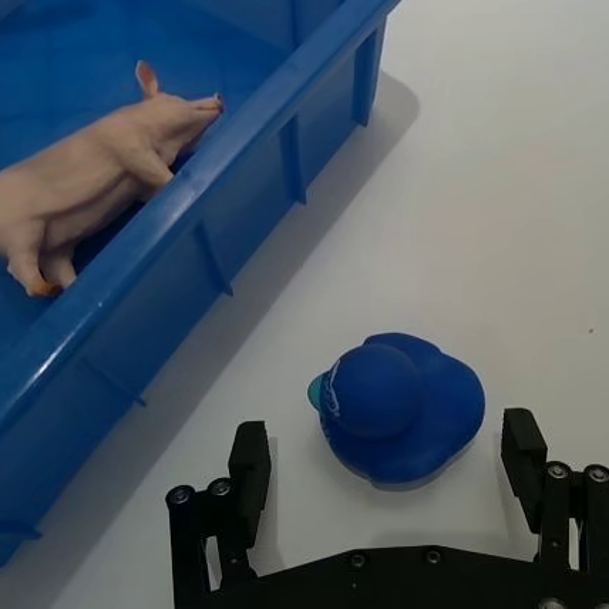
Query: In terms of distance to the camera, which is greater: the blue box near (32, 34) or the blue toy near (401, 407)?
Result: the blue box
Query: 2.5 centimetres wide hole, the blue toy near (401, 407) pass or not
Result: no
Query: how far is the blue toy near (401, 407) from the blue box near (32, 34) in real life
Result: 22.7 centimetres
